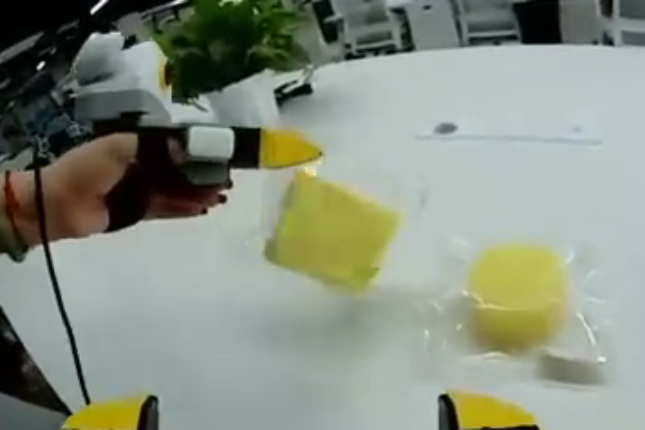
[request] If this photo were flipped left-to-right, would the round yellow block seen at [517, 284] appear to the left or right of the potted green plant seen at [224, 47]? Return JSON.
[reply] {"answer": "left"}
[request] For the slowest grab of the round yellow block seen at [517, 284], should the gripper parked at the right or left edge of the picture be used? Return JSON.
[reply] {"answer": "left"}
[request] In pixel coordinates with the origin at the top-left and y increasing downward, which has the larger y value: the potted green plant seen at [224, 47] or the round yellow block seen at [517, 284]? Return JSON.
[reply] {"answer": "the round yellow block"}
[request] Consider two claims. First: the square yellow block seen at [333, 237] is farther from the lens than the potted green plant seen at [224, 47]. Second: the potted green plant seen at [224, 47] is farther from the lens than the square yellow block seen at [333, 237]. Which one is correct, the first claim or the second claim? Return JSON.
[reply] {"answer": "the second claim"}
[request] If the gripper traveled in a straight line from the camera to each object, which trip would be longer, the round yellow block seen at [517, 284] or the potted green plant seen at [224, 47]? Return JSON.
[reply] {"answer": "the potted green plant"}
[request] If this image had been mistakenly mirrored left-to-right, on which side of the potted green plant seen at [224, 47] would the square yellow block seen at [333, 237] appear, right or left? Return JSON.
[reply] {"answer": "left"}
